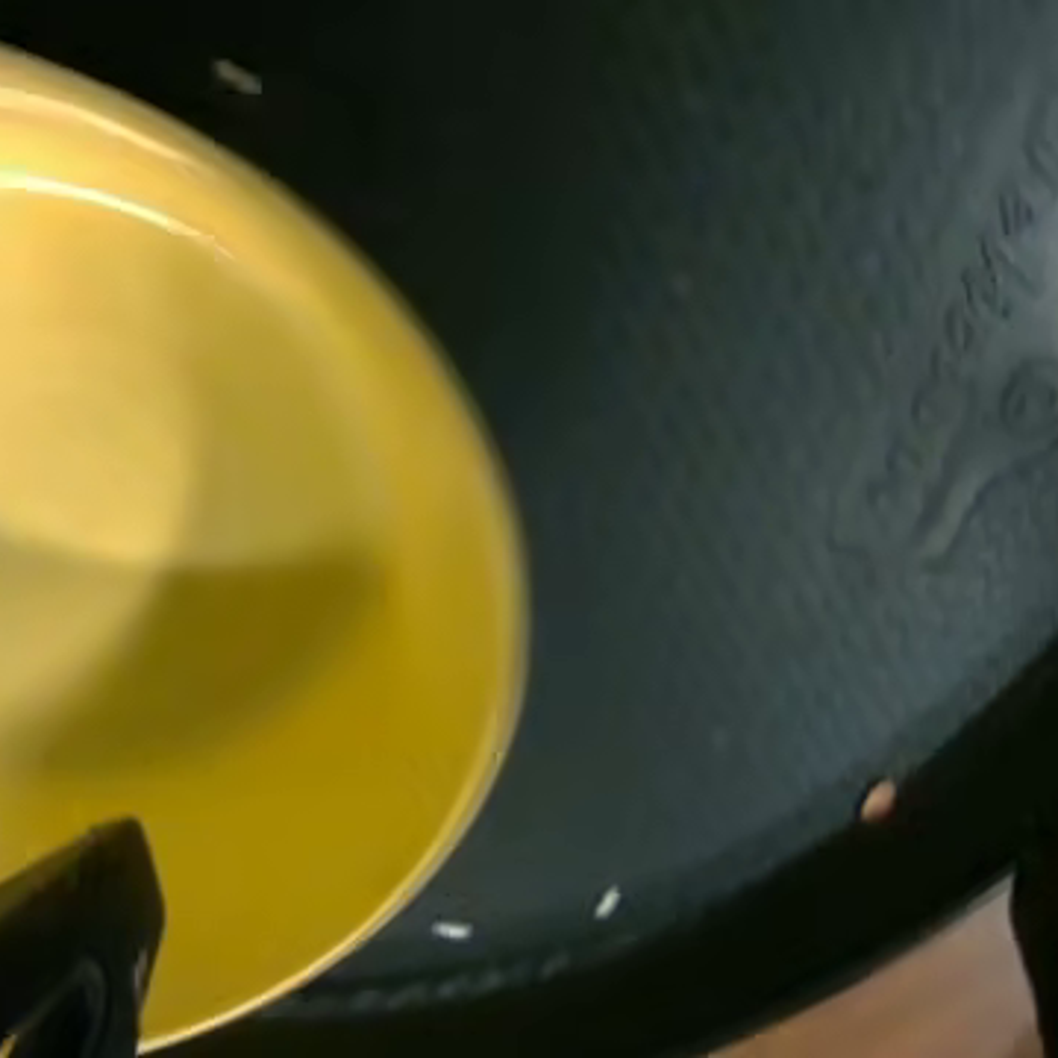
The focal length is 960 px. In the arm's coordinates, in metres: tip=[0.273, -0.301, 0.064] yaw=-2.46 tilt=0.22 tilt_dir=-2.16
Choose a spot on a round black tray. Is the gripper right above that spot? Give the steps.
Round black tray: at (977, 351)
Going straight down, the gripper lands at: (500, 573)
Gap right in the picture: about 0.082 m
Gap up in the picture: about 0.035 m
Picture right, in the arm's axes = (cos(yaw), sin(yaw)) = (cos(-2.46), sin(-2.46)) = (-0.777, -0.630)
Picture up, in the arm's axes = (-sin(yaw), cos(yaw)) = (0.630, -0.777)
Move = gap right * picture right + gap up * picture up = 0.082 * (-0.777, -0.630) + 0.035 * (0.630, -0.777) = (-0.042, -0.079) m
Target = tip + move = (0.273, -0.301) + (-0.042, -0.079) = (0.231, -0.380) m
Length of the move = sqrt((-0.042)^2 + (-0.079)^2) = 0.089 m
Lined up (within 0.02 m)? 0.089 >= 0.02, so no
